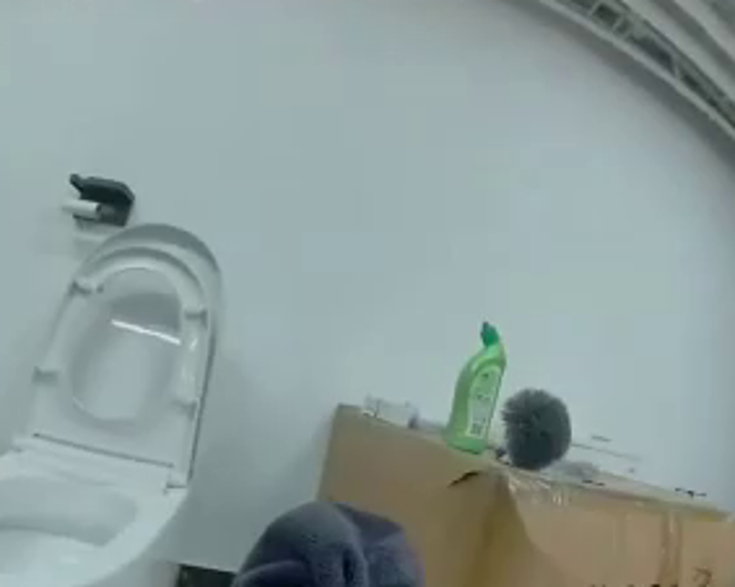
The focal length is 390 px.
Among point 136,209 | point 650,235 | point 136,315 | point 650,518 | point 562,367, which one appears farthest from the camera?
point 650,235

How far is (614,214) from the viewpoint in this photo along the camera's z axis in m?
1.531

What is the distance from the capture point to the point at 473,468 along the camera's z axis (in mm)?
356

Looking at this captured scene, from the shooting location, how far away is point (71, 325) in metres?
0.694

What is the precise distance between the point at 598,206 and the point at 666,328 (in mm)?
608

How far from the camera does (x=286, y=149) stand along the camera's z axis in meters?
1.212

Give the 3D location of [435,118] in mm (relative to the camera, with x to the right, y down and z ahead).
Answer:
(232, -614, 1376)

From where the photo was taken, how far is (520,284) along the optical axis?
1.333m

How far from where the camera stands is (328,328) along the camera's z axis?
112.9 centimetres

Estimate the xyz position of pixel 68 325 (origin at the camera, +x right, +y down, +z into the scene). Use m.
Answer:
(-0.612, 0.036, 0.691)

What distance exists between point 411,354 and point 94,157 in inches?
44.79

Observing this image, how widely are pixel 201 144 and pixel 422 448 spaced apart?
43.25 inches

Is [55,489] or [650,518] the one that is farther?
[55,489]

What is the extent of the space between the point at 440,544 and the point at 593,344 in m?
1.286

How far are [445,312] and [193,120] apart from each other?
0.979m

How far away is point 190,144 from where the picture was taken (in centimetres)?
114.2

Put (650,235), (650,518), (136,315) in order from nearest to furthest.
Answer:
(650,518)
(136,315)
(650,235)

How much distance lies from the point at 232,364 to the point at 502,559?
89.5 cm

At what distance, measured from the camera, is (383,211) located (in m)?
1.250

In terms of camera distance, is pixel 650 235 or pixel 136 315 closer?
pixel 136 315

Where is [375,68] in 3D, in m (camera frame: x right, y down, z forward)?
(0.032, -0.787, 1.357)

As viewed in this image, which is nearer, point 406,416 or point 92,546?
point 92,546

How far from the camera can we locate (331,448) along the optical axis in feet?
3.237
